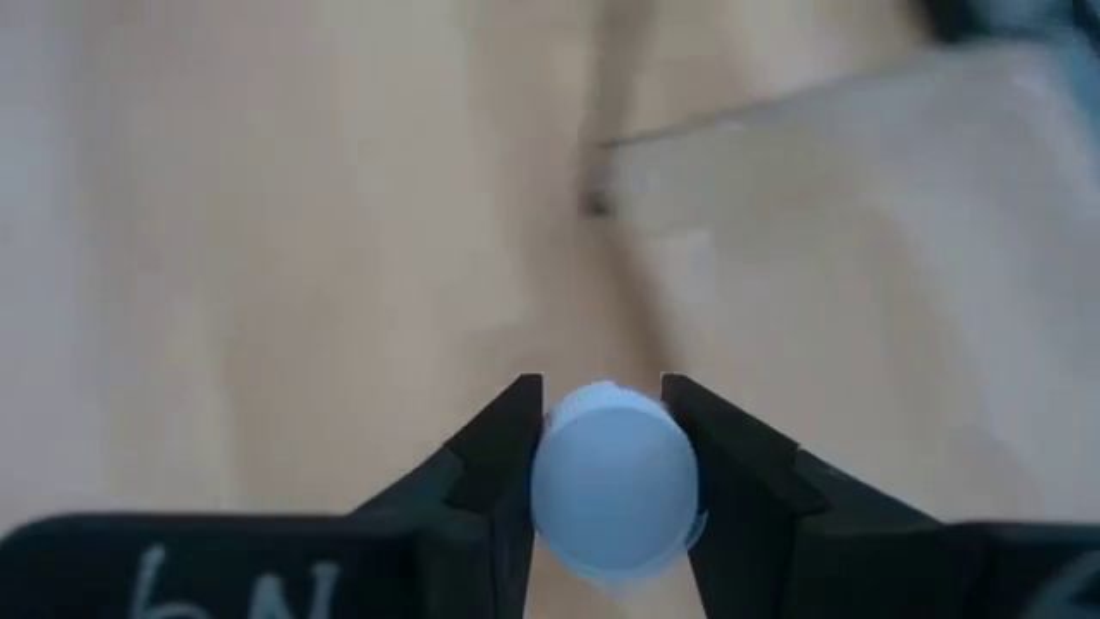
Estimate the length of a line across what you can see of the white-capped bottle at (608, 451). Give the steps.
Physical size ≈ 2.9 cm
Edge pixels: (598, 383), (628, 577)
Apparent size = √((628 - 598)² + (577 - 383)²) = 196 px
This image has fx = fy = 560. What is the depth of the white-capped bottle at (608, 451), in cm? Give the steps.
Depth = focal length × physical size / apparent size = 560 × 2.9 / 196 = 8.3 cm
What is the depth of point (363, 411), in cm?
24.3
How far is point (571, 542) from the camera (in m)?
0.083
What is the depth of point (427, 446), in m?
0.240
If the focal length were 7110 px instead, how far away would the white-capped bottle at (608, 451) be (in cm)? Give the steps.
Depth = focal length × physical size / apparent size = 7110 × 2.9 / 196 = 105.2 cm
